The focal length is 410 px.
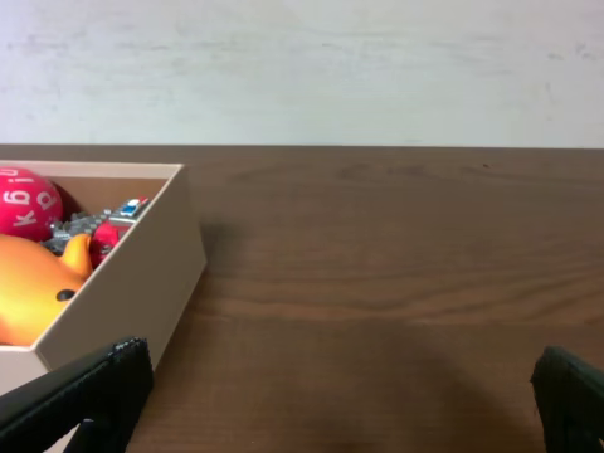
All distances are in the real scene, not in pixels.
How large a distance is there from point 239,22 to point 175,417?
1.516ft

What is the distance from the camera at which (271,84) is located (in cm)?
56.9

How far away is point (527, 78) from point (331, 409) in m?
0.503

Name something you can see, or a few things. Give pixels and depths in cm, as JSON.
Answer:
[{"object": "pale wall", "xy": [342, 63], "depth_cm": 54.1}]

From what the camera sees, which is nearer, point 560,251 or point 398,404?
point 398,404

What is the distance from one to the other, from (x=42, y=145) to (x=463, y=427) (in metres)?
0.684

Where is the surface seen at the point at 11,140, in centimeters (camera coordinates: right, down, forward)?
(-44.4, -13.3, 66.4)

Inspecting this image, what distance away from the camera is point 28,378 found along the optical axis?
198mm

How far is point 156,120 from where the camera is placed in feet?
2.029

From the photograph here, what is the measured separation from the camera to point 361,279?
14.28 inches

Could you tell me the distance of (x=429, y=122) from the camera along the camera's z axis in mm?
574

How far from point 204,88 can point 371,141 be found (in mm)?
249

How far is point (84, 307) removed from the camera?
0.226 meters

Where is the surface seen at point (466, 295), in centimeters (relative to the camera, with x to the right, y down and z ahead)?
(14.1, 5.9, 33.7)

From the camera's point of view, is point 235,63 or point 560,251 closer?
point 560,251

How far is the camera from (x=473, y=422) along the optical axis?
24.7cm

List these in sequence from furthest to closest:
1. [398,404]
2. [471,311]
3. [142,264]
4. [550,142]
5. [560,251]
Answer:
1. [550,142]
2. [560,251]
3. [471,311]
4. [142,264]
5. [398,404]

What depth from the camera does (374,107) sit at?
57.0cm
